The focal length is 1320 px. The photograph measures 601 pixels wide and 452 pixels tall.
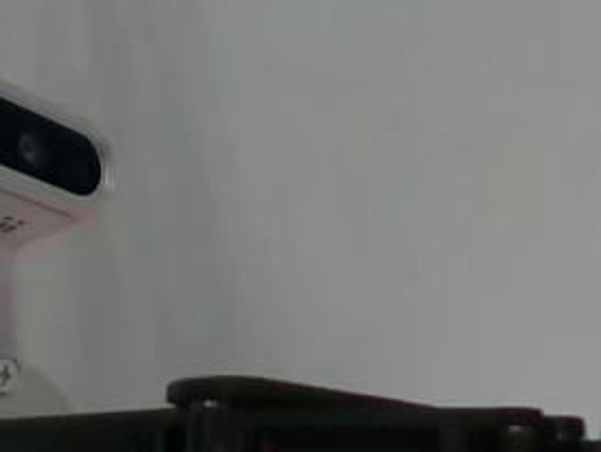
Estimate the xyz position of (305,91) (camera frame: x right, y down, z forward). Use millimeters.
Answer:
(4, -92, 907)

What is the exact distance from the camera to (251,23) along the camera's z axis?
95.2cm

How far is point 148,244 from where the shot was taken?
1.06m

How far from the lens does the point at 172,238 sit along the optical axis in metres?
1.03

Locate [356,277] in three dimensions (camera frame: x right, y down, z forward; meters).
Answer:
(0.037, 0.034, 0.871)

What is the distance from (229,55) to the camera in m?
0.97

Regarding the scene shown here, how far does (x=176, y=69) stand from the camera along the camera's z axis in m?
1.02

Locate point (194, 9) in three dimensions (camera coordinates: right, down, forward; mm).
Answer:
(-79, -162, 1004)

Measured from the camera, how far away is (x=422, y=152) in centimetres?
82.2

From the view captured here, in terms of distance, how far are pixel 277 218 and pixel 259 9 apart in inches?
5.83

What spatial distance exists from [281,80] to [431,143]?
0.15 meters

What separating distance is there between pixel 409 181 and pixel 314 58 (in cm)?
12.4

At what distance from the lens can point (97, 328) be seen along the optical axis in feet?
3.67

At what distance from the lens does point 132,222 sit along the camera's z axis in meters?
1.07

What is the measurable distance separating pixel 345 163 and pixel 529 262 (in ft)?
0.56

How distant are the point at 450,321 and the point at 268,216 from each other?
189 millimetres

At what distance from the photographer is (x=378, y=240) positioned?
854mm

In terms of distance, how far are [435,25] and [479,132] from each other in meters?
0.08
